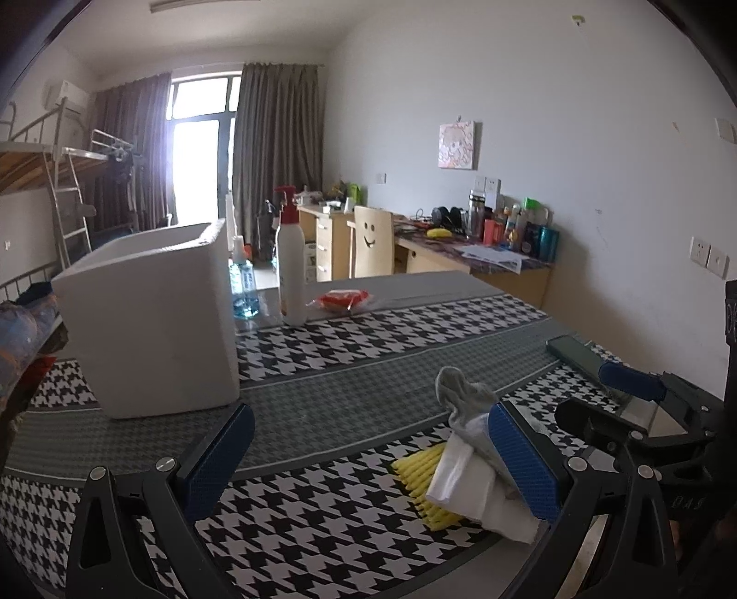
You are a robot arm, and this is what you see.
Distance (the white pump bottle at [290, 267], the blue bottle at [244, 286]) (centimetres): 8.9
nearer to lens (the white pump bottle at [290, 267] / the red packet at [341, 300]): white pump bottle
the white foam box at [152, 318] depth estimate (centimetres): 17.6
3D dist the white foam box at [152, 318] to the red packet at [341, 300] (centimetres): 29.0
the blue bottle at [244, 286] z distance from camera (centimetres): 38.9
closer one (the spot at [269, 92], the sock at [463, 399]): sock at [463, 399]
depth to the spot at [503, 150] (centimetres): 109.3
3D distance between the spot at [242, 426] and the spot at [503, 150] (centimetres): 149.8
